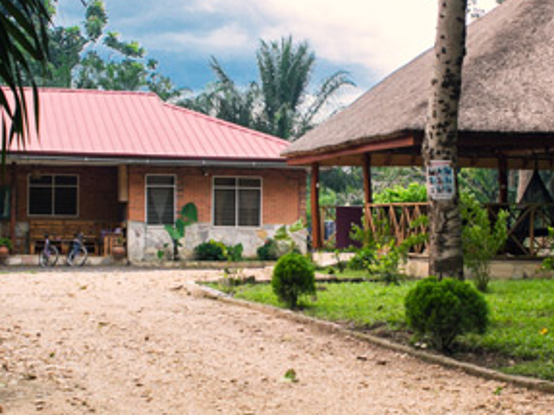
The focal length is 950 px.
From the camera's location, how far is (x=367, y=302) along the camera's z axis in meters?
13.0

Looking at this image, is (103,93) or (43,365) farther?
(103,93)

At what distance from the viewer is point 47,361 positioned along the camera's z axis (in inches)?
350

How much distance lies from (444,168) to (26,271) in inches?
525

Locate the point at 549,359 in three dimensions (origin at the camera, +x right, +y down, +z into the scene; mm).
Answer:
(2365, 1323, 8304)

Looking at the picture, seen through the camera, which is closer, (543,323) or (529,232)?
(543,323)

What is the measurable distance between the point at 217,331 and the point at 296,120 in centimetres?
2752

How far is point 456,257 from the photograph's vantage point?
426 inches

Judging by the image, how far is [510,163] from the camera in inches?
991

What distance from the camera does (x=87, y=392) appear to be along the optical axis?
7.43m

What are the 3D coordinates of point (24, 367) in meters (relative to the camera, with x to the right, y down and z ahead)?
(-2.27, 1.44, 8.56)

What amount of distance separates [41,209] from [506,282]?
1491 centimetres

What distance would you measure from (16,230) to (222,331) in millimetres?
15891

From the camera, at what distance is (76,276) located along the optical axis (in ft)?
64.8

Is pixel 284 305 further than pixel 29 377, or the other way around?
pixel 284 305

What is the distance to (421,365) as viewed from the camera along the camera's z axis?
8772mm

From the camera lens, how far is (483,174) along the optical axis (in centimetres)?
3508

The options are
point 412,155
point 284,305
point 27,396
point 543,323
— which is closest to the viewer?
point 27,396

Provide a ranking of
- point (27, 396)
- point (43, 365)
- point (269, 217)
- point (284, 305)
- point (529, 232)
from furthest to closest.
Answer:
point (269, 217), point (529, 232), point (284, 305), point (43, 365), point (27, 396)

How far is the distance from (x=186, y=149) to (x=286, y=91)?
1391 centimetres

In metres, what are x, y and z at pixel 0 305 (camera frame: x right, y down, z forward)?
(-4.04, 1.44, 13.90)

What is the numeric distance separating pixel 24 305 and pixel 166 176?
39.5 feet

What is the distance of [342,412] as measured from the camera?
6750 millimetres
